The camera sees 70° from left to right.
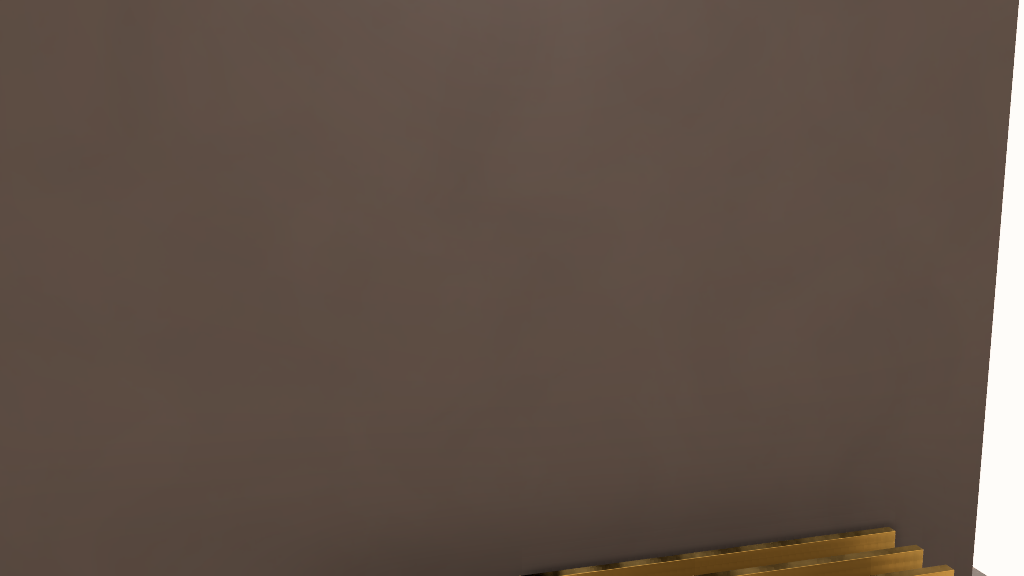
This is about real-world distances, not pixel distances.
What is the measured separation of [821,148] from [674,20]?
0.433 metres

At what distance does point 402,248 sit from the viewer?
1454 millimetres

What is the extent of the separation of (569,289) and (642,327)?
0.186 metres

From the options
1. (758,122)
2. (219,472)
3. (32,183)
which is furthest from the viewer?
(758,122)

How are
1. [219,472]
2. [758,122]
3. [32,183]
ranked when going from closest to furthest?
[32,183] < [219,472] < [758,122]

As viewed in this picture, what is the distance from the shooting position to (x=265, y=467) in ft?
4.798

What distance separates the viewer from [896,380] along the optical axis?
68.32 inches

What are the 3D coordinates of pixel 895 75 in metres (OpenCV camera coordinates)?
(0.841, -0.466, 1.617)

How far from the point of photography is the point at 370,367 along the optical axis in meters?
1.476

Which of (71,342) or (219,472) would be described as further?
(219,472)

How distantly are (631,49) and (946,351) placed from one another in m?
1.046

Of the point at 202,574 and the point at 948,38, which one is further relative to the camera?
the point at 948,38

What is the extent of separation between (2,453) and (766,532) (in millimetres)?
1598

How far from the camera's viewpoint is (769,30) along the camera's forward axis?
1.542 m

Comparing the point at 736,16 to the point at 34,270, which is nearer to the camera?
the point at 34,270

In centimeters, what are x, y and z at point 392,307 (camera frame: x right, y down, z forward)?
(-23.8, 3.9, 146.7)

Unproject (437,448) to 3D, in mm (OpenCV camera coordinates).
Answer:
(-154, 333, 1529)

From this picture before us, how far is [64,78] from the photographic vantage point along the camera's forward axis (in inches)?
50.78

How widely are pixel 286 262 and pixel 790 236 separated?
106.7cm

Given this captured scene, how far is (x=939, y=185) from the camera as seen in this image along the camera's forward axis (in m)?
1.681

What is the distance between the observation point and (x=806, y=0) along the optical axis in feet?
5.083

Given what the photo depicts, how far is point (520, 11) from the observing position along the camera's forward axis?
143.2 cm

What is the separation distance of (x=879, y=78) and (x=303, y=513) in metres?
1.531
